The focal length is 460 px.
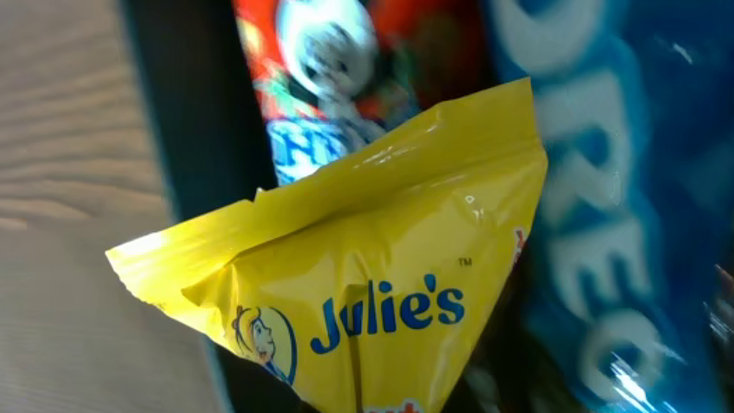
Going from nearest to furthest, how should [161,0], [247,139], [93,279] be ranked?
[161,0] → [247,139] → [93,279]

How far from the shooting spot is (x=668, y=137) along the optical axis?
6.6 centimetres

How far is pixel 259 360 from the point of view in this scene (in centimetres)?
7.6

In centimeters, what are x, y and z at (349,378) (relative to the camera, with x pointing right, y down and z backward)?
(-0.3, 2.7, -7.2)

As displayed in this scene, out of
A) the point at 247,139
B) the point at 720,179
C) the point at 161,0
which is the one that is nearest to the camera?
the point at 720,179

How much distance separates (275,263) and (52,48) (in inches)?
8.76

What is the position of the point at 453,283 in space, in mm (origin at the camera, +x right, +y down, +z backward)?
(14, 12, -74)

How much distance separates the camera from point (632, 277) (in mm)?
71

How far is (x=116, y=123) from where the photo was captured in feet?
0.73

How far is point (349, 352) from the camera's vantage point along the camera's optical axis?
7.2 centimetres

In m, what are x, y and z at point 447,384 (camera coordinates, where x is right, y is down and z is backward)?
(0.013, 0.028, -0.070)

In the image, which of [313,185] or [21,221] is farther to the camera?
[21,221]

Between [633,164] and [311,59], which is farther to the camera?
[311,59]

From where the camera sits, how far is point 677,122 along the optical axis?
6.5 cm

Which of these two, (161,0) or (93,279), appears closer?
(161,0)

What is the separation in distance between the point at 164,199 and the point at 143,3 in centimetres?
14.0

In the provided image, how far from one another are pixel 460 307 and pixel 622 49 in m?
0.05

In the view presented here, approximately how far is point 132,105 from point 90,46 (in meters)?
0.04

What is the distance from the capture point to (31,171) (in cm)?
26.5

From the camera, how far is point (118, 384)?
285 millimetres

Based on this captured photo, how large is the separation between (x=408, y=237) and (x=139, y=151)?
189mm

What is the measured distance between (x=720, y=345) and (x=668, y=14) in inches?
2.08

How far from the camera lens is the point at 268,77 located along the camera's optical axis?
0.12 metres
